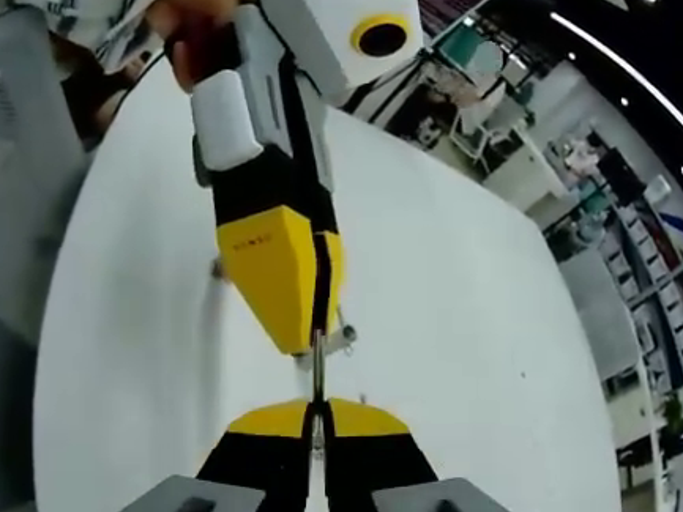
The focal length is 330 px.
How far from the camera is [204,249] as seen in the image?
0.258 metres

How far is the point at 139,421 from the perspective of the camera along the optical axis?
6.33 inches

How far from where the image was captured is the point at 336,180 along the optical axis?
1.396ft

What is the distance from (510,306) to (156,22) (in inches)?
24.15

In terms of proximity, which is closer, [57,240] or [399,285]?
[57,240]

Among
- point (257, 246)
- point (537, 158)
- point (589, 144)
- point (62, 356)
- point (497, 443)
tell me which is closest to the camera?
point (257, 246)

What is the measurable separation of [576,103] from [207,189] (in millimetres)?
6008

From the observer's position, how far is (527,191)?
2.997 metres

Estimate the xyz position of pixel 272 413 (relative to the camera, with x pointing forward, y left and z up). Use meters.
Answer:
(0.096, 0.021, -0.050)

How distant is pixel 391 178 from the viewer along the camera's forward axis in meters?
0.518

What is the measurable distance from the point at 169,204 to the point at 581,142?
5500mm

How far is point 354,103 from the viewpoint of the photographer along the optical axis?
861 millimetres

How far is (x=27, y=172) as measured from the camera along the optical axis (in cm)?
15.6

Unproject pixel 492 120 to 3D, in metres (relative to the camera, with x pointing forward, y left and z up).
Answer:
(2.060, -1.086, 0.944)

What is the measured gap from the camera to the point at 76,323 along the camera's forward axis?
6.52 inches

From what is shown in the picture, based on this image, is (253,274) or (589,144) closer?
(253,274)

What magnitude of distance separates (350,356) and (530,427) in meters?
0.343

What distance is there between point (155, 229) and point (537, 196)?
3665 mm

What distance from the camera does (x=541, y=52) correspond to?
413.8cm

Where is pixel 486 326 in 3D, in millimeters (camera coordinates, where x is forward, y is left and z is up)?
(451, -214, -103)

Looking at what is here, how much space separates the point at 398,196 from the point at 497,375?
0.301m

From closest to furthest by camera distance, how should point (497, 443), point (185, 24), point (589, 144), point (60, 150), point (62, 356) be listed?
point (185, 24) < point (62, 356) < point (60, 150) < point (497, 443) < point (589, 144)

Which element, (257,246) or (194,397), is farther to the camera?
(194,397)
